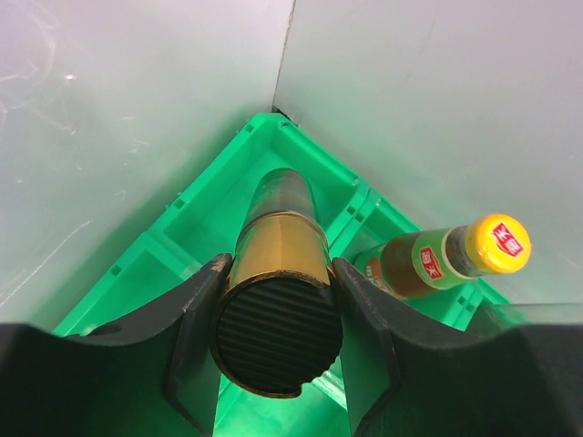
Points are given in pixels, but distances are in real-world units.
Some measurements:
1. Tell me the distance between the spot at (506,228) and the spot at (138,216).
0.262 metres
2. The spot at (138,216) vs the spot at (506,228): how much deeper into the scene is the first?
0.102 metres
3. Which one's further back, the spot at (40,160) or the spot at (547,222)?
the spot at (547,222)
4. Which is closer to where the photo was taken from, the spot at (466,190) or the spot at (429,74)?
the spot at (429,74)
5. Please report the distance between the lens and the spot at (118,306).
0.303 metres
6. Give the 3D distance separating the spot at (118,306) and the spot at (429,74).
0.303 metres
